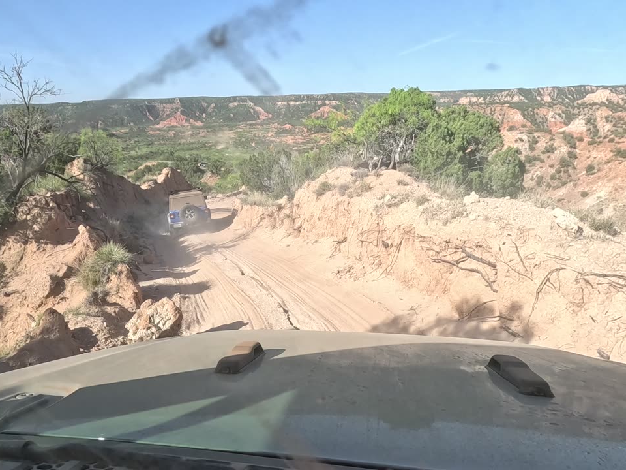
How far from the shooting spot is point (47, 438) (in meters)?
1.72

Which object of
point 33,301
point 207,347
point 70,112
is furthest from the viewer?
point 70,112

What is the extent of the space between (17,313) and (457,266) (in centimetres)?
925

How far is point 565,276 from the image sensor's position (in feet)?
25.3

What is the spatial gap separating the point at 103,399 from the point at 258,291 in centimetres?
879

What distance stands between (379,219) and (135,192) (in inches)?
592

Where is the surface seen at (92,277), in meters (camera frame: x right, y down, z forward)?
(-4.81, 0.93, 9.23)

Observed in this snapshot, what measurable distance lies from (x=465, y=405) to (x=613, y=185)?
37629 millimetres

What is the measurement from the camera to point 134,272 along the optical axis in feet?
38.9

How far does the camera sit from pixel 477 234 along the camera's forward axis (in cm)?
936

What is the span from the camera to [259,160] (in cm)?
2511

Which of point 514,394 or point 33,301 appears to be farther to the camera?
point 33,301

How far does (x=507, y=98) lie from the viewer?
2976 inches

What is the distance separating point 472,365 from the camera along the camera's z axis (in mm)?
2767

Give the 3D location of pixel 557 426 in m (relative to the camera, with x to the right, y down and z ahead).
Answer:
(0.97, 0.77, 1.87)

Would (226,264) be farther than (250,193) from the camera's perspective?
No

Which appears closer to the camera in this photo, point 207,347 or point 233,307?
point 207,347

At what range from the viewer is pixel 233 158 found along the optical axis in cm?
4376

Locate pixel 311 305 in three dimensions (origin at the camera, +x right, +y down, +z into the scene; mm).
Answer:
(-57, 1604, 10052)

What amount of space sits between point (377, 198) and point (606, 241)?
5.95 metres

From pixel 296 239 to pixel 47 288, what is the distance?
841 cm

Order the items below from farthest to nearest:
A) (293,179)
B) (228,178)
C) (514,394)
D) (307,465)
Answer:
(228,178)
(293,179)
(514,394)
(307,465)

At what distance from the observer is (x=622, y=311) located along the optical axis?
22.9 feet
